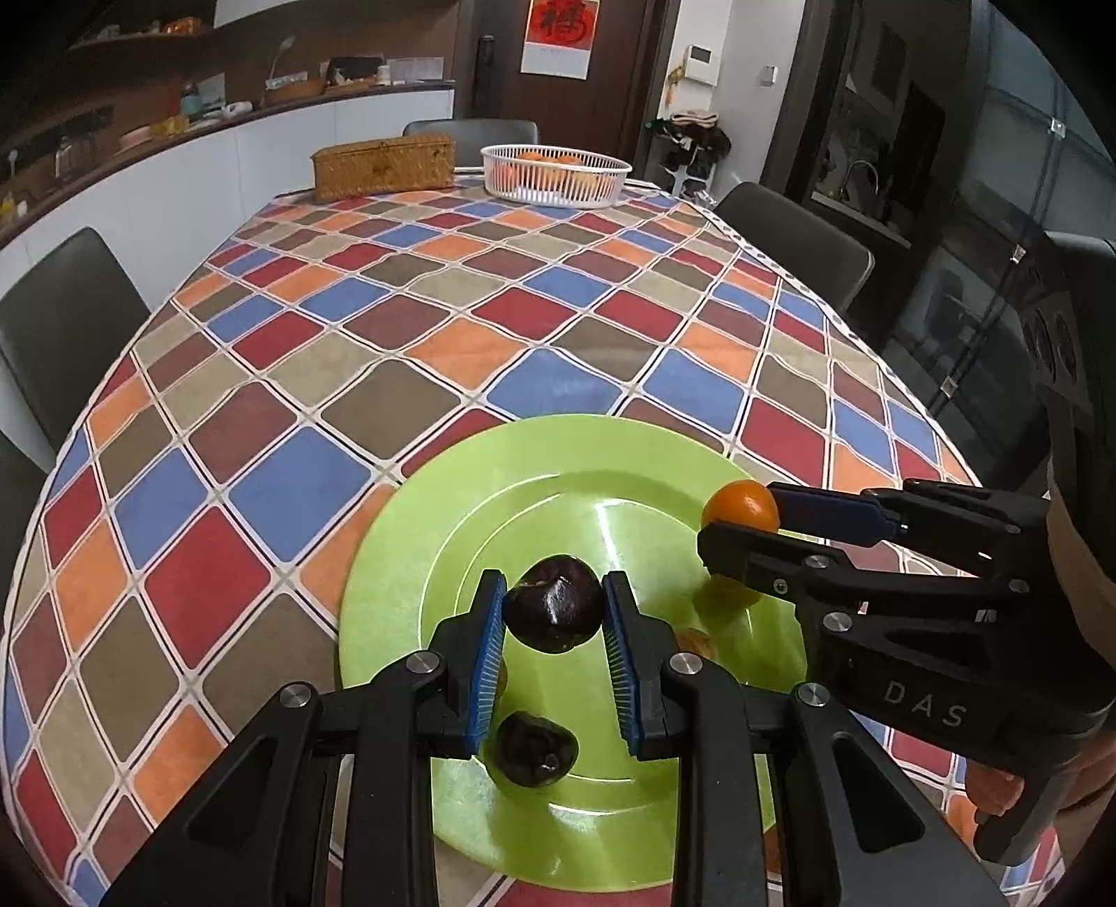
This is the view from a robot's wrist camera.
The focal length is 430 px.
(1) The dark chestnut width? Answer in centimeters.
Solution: That'd be about 2.7cm.
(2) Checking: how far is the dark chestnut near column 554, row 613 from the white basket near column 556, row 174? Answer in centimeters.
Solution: Best guess: 67.2cm.
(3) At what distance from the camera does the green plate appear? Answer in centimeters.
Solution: 18.0cm from the camera.
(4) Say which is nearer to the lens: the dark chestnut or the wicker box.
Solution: It looks like the dark chestnut is nearer.
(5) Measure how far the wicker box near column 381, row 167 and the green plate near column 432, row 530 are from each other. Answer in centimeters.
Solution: Somewhere around 70.3cm.
